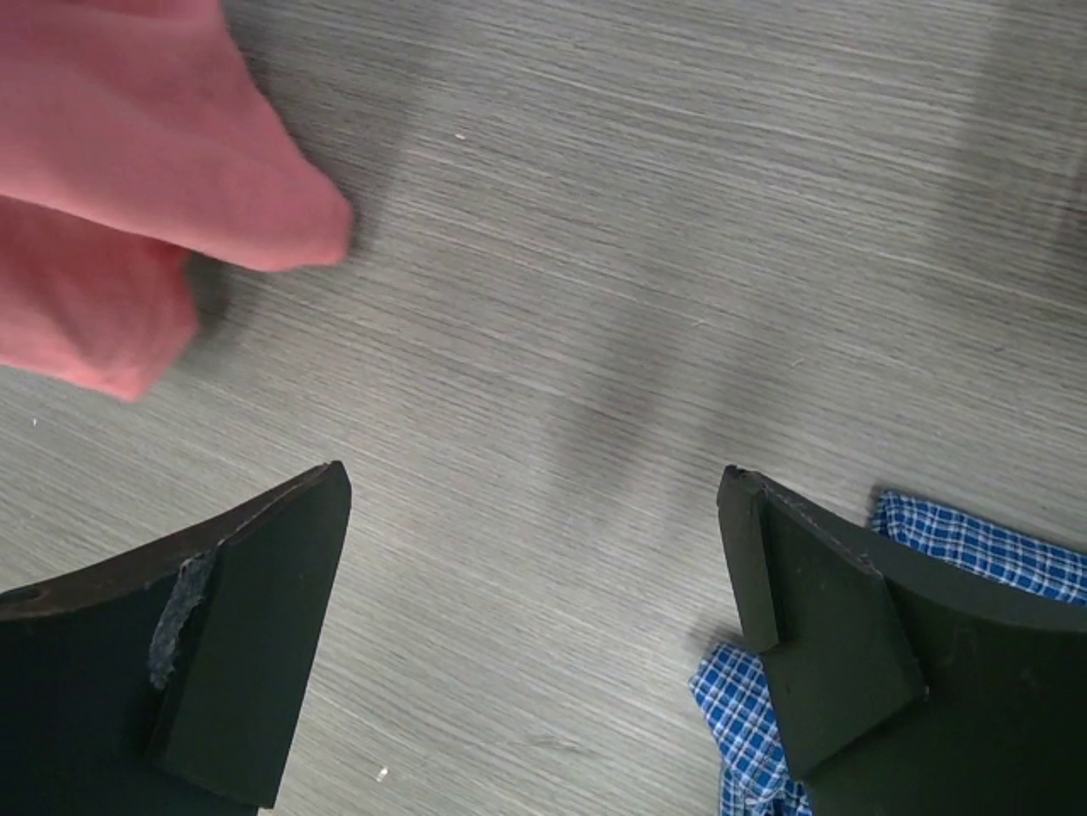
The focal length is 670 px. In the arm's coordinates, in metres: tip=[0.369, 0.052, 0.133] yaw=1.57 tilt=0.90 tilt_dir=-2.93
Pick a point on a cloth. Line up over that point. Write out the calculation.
Cloth: at (731, 689)
Going straight down, the gripper lands at: (612, 454)
Gap right in the picture: about 0.046 m
Gap up in the picture: about -0.079 m
Picture right, in the arm's axes = (cos(yaw), sin(yaw)) = (cos(1.57), sin(1.57)) = (0.001, 1.000)
Picture up, in the arm's axes = (-sin(yaw), cos(yaw)) = (-1.000, 0.001)
Move = gap right * picture right + gap up * picture up = 0.046 * (0.001, 1.000) + (-0.079) * (-1.000, 0.001) = (0.079, 0.046) m
Target = tip + move = (0.369, 0.052) + (0.079, 0.046) = (0.448, 0.098) m
Length of the move = sqrt(0.079^2 + 0.046^2) = 0.091 m
Lined up before the move (within 0.02 m)? 0.091 >= 0.02, so no
